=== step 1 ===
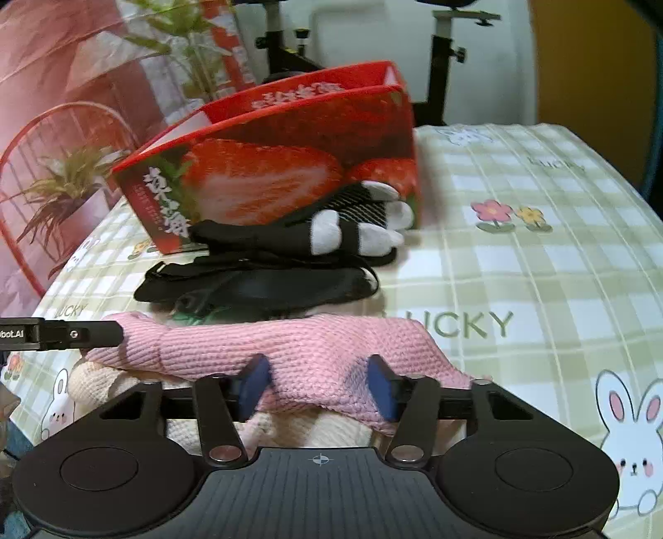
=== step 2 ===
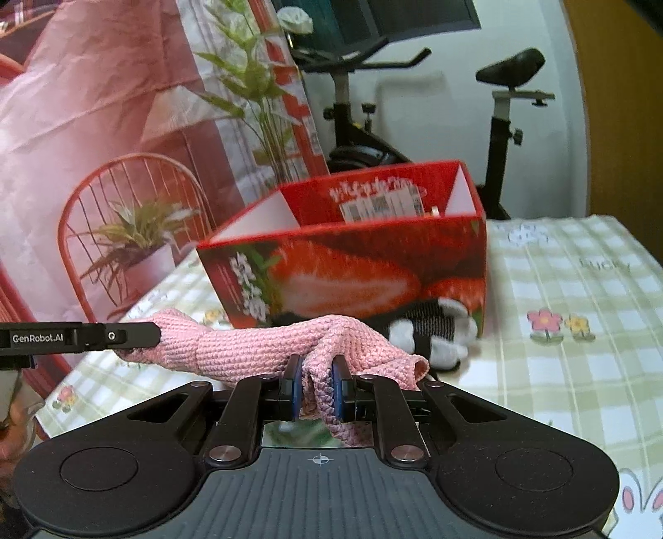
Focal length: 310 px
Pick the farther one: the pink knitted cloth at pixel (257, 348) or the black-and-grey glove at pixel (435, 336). My answer is the black-and-grey glove.
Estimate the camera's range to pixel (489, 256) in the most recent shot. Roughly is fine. It's roughly 39 centimeters from the lens.
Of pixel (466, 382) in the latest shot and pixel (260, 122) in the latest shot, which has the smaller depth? Pixel (466, 382) in the latest shot, it seems.
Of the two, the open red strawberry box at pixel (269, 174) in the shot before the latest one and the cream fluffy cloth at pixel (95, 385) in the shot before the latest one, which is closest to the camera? The cream fluffy cloth sits closer.
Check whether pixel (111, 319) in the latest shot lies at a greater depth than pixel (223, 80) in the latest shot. no
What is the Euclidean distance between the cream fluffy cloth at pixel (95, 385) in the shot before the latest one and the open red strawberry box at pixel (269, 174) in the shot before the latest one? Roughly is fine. Around 22 centimeters, point to point.
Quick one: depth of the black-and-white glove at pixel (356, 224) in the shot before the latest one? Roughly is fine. 23 centimeters.
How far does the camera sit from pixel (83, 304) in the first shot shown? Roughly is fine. I'd say 34 centimeters.
